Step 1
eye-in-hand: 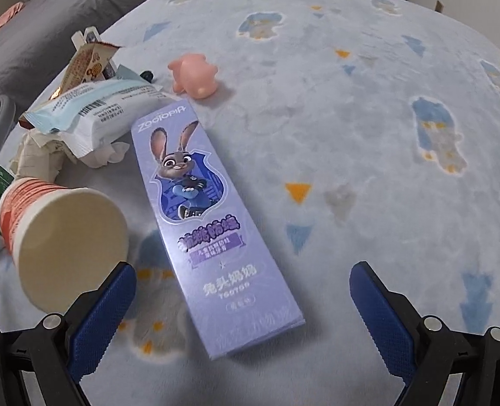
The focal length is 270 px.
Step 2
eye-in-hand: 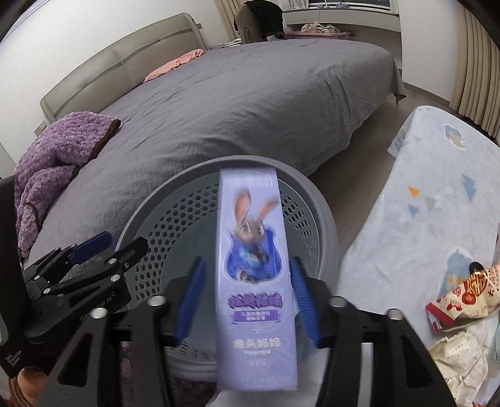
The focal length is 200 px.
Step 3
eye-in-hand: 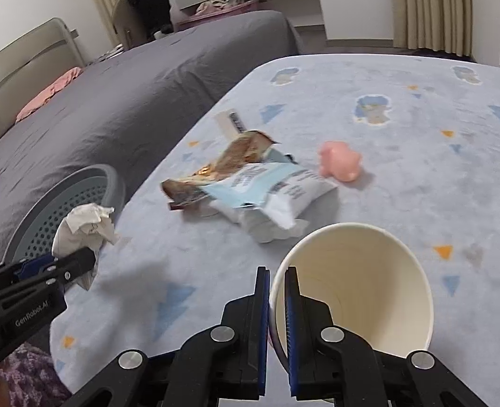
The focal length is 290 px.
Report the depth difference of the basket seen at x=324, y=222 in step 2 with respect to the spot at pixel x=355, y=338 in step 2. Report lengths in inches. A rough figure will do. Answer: Around 5 inches
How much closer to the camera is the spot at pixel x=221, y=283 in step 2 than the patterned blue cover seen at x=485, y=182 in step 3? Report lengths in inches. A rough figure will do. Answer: 4 inches
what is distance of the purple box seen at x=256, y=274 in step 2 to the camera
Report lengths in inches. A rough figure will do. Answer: Around 4 inches
